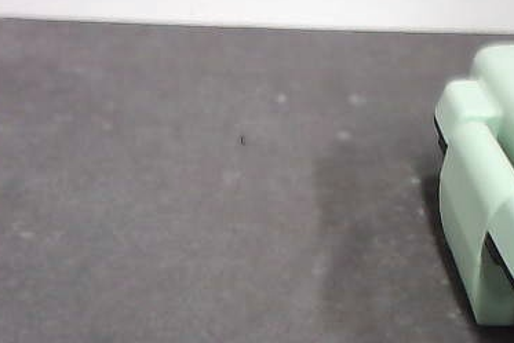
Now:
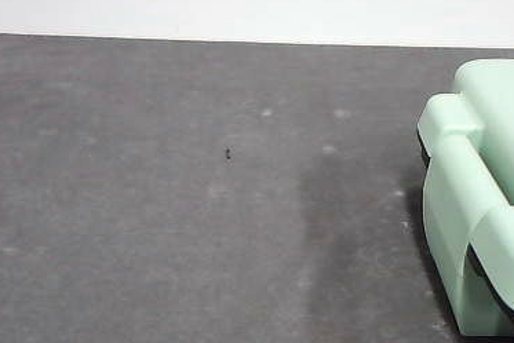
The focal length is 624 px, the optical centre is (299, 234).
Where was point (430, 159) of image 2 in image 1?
[448, 146]
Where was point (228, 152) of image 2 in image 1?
[242, 138]
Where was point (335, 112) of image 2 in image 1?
[350, 98]
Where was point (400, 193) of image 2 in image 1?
[416, 181]
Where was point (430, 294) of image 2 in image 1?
[446, 282]
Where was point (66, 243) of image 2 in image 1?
[83, 228]
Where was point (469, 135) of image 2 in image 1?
[487, 122]
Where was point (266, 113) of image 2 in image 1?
[281, 99]
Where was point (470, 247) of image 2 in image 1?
[488, 235]
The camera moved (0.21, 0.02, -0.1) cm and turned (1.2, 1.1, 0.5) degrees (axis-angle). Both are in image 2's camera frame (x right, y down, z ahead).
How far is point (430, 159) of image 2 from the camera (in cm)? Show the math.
Same point in image 1: (448, 146)
Lens distortion: small
Without the rotation = (448, 146) rotated by (-1.2, -1.1, -0.5) degrees = (434, 158)
Parallax in x = 434 − 430 = 4 px, too small to triangulate
Estimated depth ≈ 33.7 cm
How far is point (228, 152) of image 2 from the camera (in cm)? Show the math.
Same point in image 1: (242, 138)
Lens distortion: small
Without the rotation = (242, 138) rotated by (-1.2, -1.1, -0.5) degrees = (229, 152)
Parallax in x = 229 − 228 = 1 px, too small to triangulate
Estimated depth ≈ 45.8 cm
